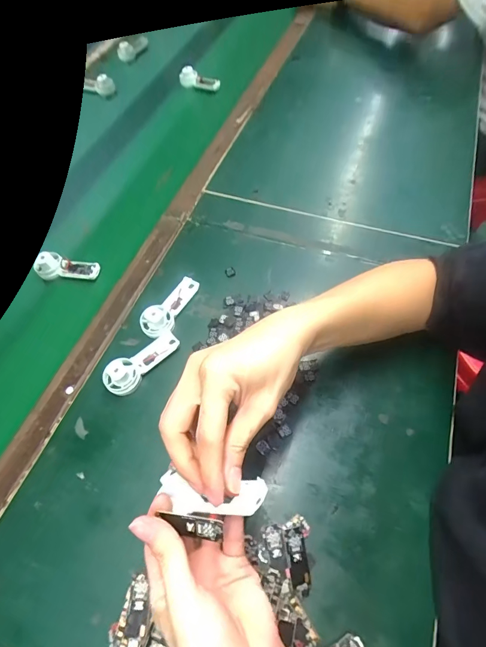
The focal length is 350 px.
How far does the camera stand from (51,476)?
36.4 cm

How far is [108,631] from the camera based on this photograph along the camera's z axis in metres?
0.298

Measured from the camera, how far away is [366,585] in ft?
1.011

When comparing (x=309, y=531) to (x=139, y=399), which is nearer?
(x=309, y=531)

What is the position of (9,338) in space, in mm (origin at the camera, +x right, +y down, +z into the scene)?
(-327, 21, 496)

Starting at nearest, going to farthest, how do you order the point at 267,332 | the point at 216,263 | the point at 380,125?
the point at 267,332, the point at 216,263, the point at 380,125

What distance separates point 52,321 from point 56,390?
0.149 m

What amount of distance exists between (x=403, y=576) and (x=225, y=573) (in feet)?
0.544

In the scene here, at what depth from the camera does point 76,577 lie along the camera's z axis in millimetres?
320

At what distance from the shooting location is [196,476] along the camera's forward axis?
236mm

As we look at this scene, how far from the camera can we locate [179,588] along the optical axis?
22.0cm

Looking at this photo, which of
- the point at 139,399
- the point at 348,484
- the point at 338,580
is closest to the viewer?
the point at 338,580

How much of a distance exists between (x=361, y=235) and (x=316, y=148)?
422 mm

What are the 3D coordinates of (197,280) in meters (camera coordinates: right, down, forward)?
(-0.062, -0.059, 0.483)

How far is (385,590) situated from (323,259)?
370 millimetres

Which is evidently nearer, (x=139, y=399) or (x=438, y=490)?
(x=438, y=490)

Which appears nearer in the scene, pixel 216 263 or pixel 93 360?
pixel 93 360

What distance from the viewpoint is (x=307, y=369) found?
40.2 centimetres

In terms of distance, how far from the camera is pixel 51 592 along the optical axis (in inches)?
12.41

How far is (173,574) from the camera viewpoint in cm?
22.3

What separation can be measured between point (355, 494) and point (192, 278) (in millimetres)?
315

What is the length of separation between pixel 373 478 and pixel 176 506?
200mm

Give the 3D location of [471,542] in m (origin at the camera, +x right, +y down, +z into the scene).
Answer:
(0.172, 0.165, 0.267)
